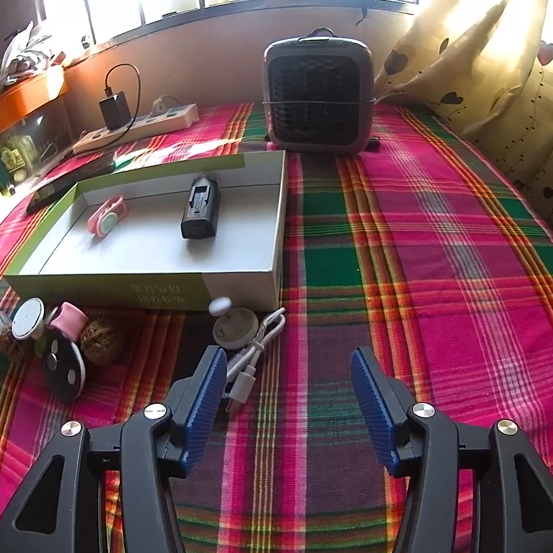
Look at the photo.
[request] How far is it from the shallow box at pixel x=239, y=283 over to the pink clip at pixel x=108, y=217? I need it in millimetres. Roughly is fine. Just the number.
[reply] 176
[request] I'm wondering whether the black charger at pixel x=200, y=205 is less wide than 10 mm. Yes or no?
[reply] No.
